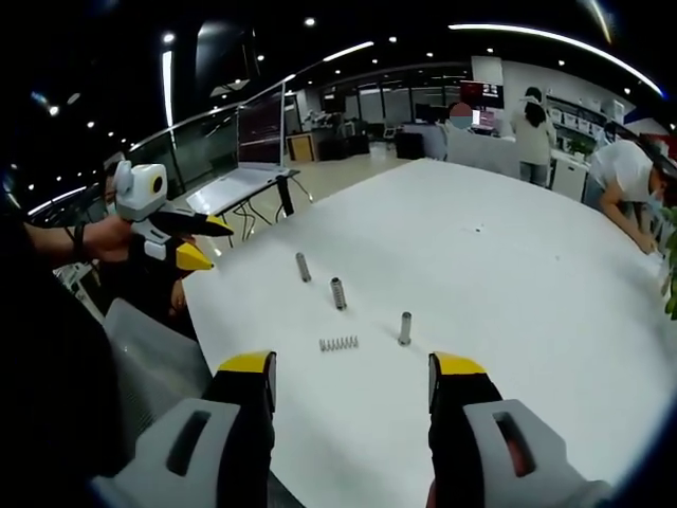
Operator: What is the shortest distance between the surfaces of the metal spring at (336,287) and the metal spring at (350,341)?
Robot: 5.0cm.
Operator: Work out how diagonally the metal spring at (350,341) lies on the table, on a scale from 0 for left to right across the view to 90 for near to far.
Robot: 3 degrees.
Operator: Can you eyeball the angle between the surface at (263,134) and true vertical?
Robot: 12 degrees.
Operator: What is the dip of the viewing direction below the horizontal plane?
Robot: 34 degrees.
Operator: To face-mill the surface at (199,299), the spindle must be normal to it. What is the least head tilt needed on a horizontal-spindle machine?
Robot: 90 degrees.
